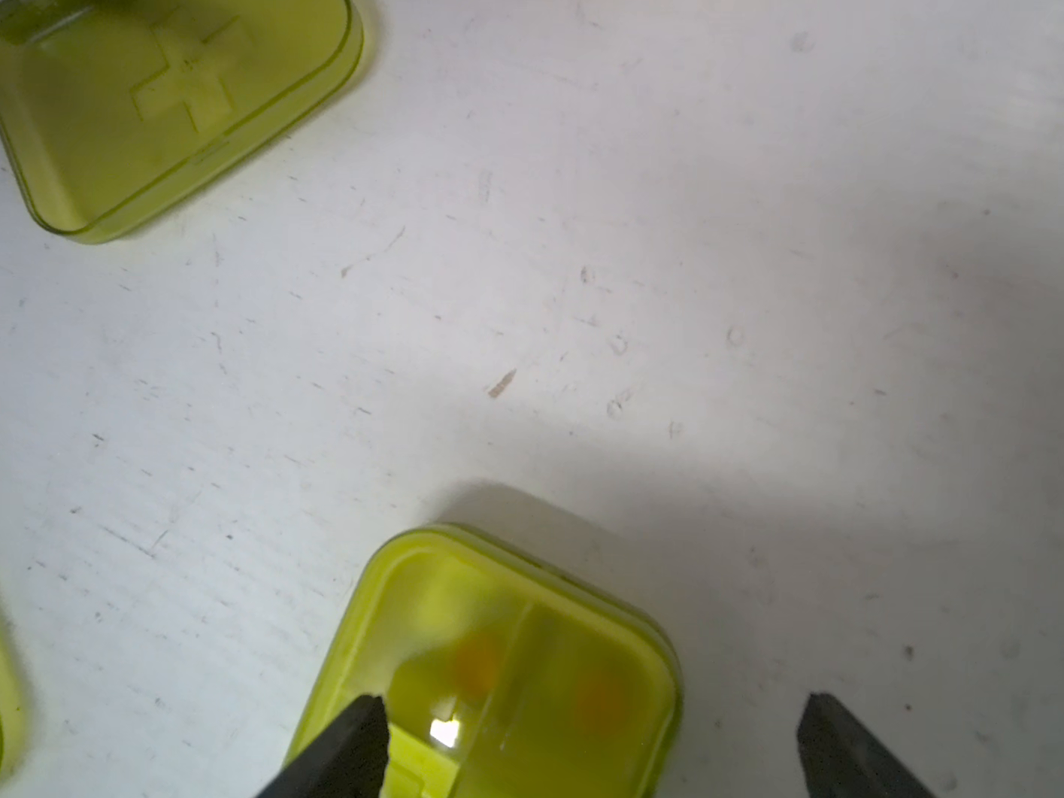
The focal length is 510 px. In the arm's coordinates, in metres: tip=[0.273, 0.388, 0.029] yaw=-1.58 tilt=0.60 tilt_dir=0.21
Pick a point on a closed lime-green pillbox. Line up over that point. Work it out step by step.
Closed lime-green pillbox: pixel (504, 714)
Spot straight below the gripper: (601, 718)
Offset right in the image: about -0.019 m
Offset up in the image: about 0.001 m
Image right, in the arm's axes = (cos(yaw), sin(yaw)) = (cos(-1.58), sin(-1.58)) = (-0.009, -1.000)
Image up, in the arm's axes = (-sin(yaw), cos(yaw)) = (1.000, -0.009)
Move = offset right * image right + offset up * image up = -0.019 * (-0.009, -1.000) + 0.001 * (1.000, -0.009) = (0.001, 0.019) m
Goal = tip + move = (0.273, 0.388) + (0.001, 0.019) = (0.274, 0.407) m
Length of the move = sqrt(0.001^2 + 0.019^2) = 0.019 m
Lined up to begin with (within 0.02 m)? 0.019 < 0.02, so yes
